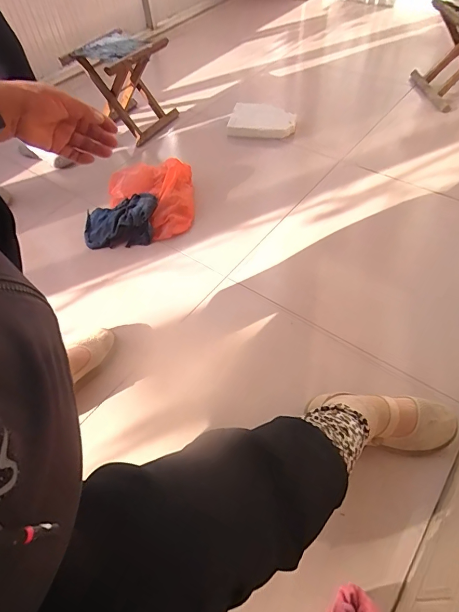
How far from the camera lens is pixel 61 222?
1318 millimetres

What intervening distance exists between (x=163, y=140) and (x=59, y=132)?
3.632 ft

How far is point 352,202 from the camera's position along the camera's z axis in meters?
1.179

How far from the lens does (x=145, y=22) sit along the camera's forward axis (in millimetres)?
2049

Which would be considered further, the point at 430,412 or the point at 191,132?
the point at 191,132

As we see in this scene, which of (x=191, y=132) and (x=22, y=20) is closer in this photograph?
(x=191, y=132)

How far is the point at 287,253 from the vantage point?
3.700 ft

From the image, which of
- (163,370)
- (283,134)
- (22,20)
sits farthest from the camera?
(22,20)

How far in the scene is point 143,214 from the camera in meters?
1.092

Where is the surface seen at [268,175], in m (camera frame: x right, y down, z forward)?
(0.144, -0.481, 1.441)

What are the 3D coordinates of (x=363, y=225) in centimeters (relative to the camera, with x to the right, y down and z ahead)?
(42.3, -25.3, 123.4)

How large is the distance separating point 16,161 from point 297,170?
41.22 inches

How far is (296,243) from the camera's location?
1.120 m

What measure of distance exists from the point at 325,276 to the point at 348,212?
0.258 metres

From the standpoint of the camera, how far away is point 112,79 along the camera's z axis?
134.2cm

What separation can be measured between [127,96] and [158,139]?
18.5 cm

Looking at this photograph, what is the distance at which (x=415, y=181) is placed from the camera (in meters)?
1.234

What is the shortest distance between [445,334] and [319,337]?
53.5cm

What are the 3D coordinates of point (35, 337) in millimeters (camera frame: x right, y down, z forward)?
(-122, 20, 246)

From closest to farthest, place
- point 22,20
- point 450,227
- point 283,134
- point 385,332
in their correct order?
point 450,227
point 385,332
point 283,134
point 22,20

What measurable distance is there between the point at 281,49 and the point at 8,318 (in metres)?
2.183

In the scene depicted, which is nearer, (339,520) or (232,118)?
(339,520)

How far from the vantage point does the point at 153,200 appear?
3.662 feet
